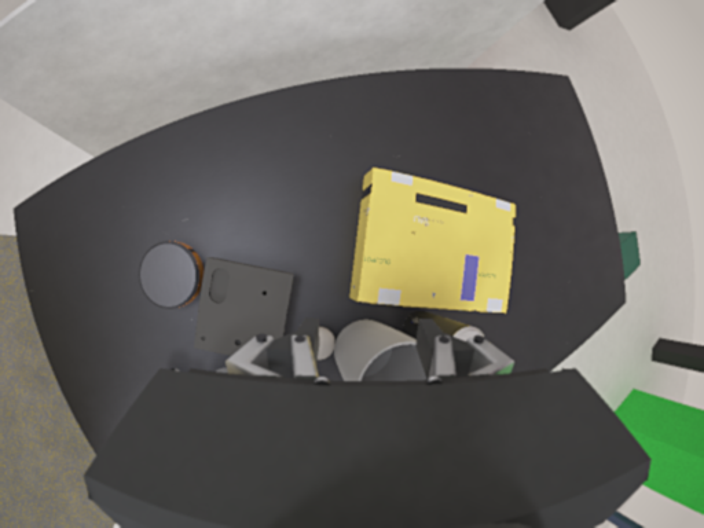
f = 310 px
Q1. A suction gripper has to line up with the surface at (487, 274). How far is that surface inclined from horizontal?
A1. About 0°

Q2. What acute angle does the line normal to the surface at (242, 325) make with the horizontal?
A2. About 90°

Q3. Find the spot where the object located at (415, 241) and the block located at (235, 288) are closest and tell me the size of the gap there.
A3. About 8.2 cm

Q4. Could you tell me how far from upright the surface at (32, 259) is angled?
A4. About 90°

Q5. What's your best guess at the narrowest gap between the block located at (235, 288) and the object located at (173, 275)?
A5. About 0.9 cm

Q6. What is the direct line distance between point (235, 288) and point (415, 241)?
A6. About 23.1 cm

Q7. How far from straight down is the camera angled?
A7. About 14°

